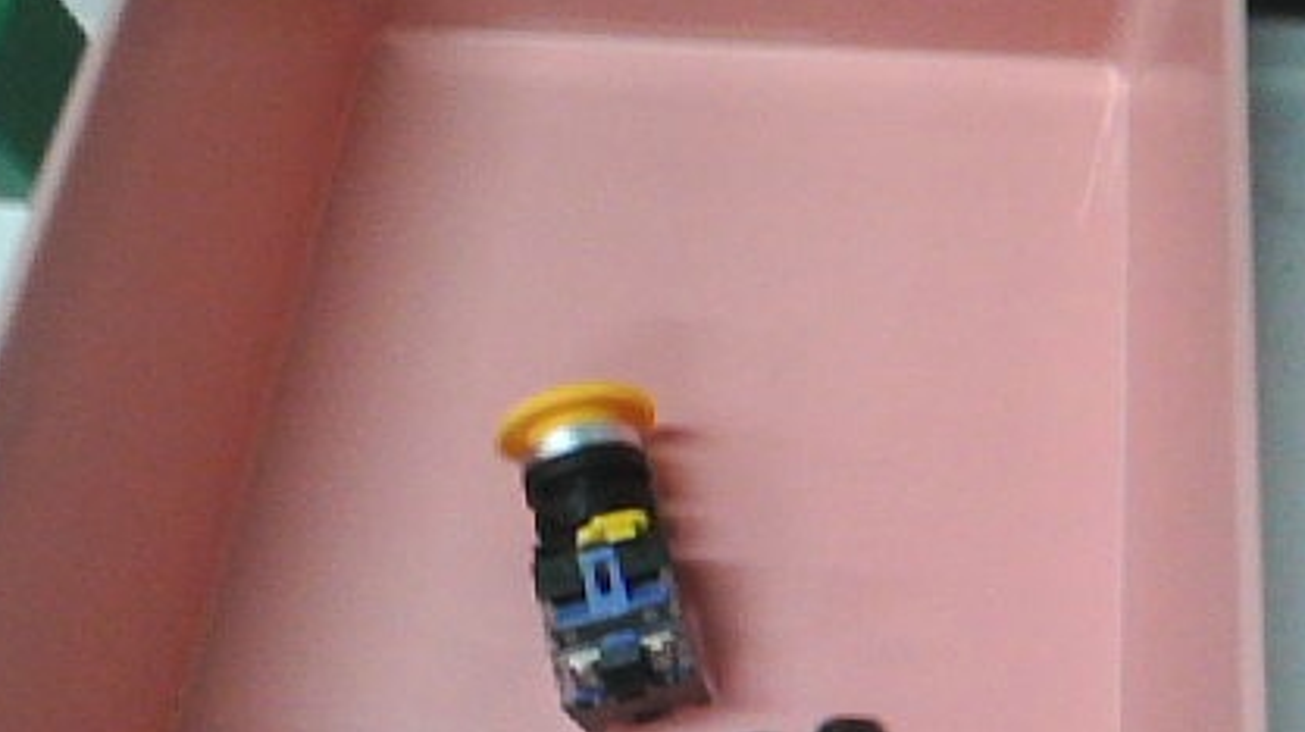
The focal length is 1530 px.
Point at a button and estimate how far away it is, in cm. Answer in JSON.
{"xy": [602, 567], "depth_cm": 33.3}
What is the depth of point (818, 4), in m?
0.405
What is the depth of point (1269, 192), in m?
0.416
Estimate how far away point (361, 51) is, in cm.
42.8
